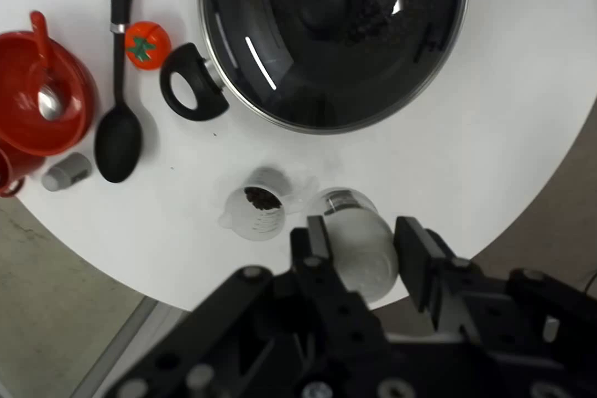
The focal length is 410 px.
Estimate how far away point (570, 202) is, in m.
1.39
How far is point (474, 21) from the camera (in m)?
0.46
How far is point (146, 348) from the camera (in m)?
1.13
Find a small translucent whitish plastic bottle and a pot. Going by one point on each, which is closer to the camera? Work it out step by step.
Small translucent whitish plastic bottle: at (360, 232), depth ≈ 15.8 cm
Pot: at (325, 62), depth ≈ 51.7 cm
Depths: 15.8 < 51.7
Closer: small translucent whitish plastic bottle
